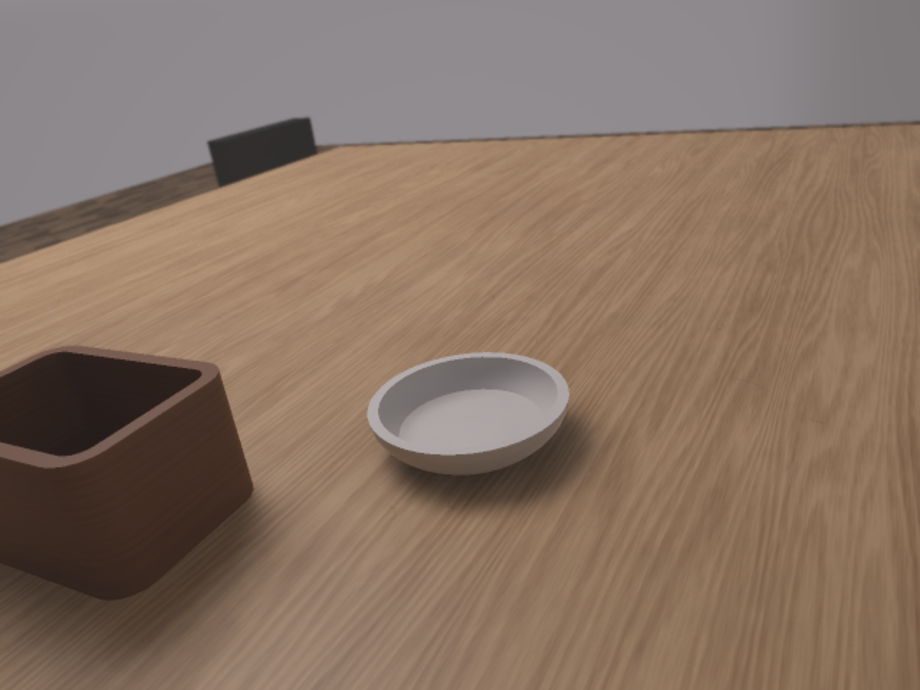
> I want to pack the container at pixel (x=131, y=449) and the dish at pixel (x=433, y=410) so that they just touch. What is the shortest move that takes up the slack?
Around 46 mm
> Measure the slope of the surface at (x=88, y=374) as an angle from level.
Around 90°
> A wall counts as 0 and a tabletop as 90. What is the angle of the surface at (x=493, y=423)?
Around 90°
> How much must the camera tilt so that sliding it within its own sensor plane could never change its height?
Around 65°
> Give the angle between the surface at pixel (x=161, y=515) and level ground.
Around 90°
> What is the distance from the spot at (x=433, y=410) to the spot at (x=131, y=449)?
Around 118 mm
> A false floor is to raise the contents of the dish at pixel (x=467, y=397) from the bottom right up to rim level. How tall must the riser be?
Around 12 mm
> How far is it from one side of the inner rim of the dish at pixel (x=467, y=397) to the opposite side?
Around 69 mm
